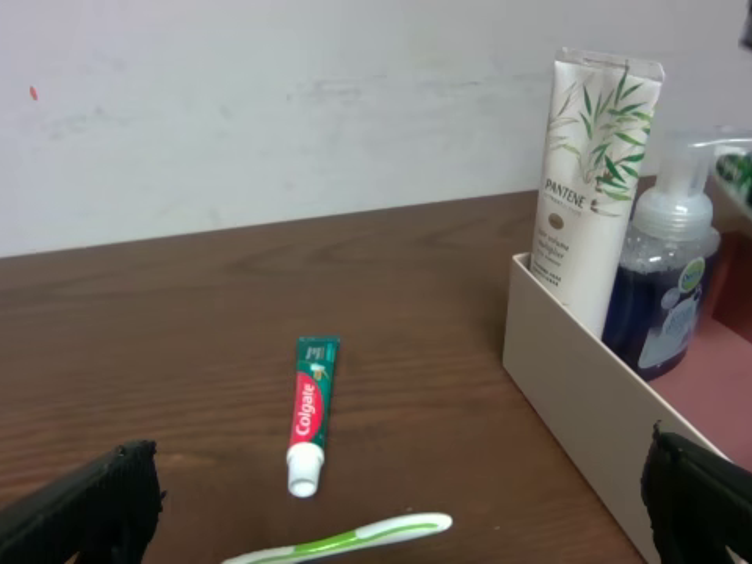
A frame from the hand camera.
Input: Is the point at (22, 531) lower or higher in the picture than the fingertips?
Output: In the picture, the point at (22, 531) appears lower than the fingertips.
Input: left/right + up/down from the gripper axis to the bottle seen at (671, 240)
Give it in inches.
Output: Aligning the claw with the bottle seen at (671, 240) in the end effector's frame takes 6.5 in to the right and 1.4 in down.
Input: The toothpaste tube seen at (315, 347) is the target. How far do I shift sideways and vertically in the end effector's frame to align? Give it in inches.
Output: Aligning the claw with the toothpaste tube seen at (315, 347) in the tool frame takes 2.3 in to the left and 5.6 in down.
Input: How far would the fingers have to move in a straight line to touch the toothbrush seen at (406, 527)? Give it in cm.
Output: 18.7 cm in a straight line.
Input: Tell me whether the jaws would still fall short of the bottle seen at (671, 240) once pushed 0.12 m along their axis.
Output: Yes
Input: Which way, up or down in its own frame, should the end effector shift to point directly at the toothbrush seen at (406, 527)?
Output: To aim directly at the toothbrush seen at (406, 527), the end effector must shift, in its own frame, down.
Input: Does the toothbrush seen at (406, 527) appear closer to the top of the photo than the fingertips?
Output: No.
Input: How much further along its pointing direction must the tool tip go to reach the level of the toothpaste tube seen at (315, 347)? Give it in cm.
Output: Looks like 25.5 cm.
